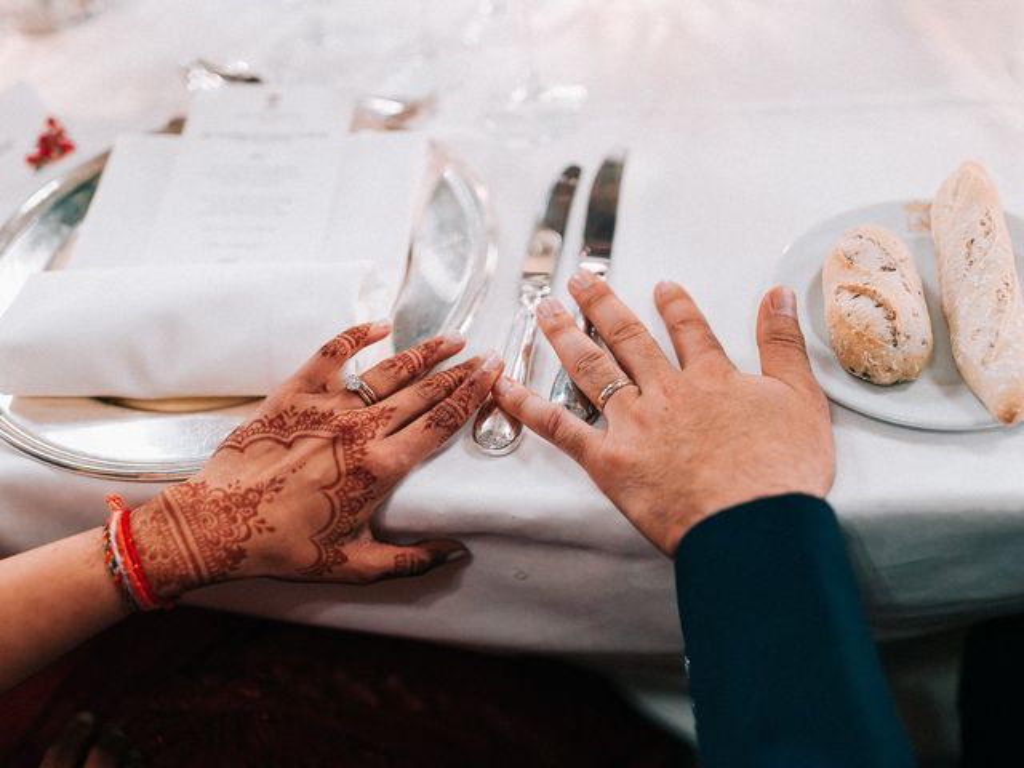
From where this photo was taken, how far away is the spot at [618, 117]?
728 mm
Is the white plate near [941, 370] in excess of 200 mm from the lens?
yes
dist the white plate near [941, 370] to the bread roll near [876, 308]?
44 mm
